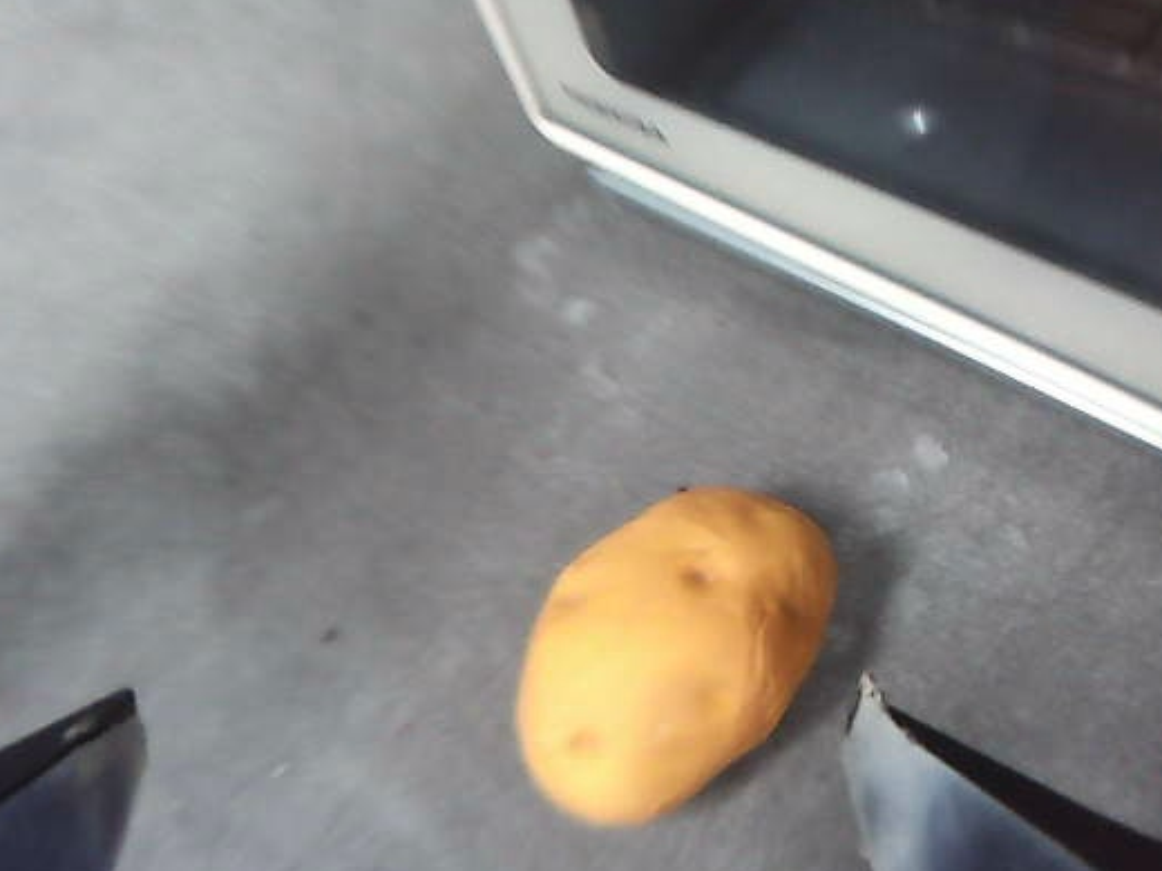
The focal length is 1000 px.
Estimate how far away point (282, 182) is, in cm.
42.6
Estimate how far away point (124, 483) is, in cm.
39.1
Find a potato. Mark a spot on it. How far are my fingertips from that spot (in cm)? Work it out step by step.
Where the fingertips would meet: pixel (497, 717), depth ~ 13.4 cm
Potato: pixel (675, 639), depth ~ 23.4 cm
Forward = object depth - fingertip depth = 23.4 - 13.4 = 10.0 cm
Right of the fingertips ~ 4.1 cm
Down from the fingertips ~ 0.1 cm
Straight-line distance = sqrt(forward**2 + right**2 + down**2) = sqrt(10.0**2 + 4.1**2 + 0.1**2) = 10.8 cm
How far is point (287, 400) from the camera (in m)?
0.38
